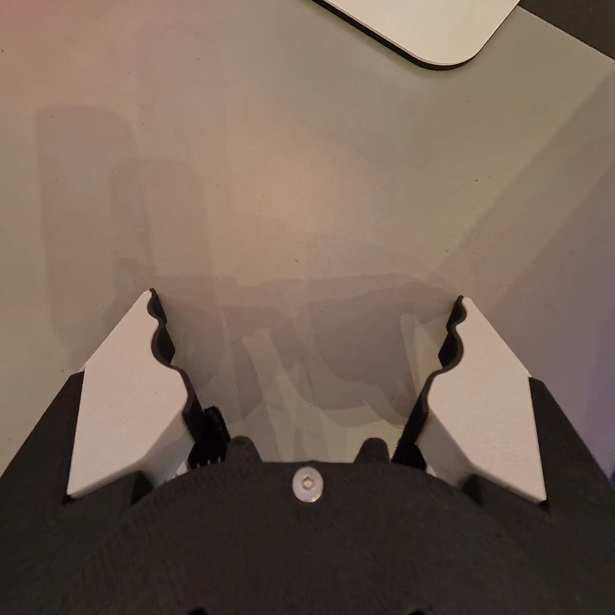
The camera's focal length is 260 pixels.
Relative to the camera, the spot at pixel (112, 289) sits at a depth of 0.139 metres.
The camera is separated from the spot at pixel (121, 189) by 0.148 metres.
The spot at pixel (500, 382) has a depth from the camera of 0.076 metres.
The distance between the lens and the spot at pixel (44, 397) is 0.129 metres.
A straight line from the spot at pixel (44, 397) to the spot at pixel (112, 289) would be 0.062 metres long.
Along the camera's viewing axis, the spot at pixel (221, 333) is 0.136 metres out.
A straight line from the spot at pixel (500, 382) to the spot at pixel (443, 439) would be 0.029 metres long.
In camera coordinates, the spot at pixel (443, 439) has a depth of 0.062 metres.
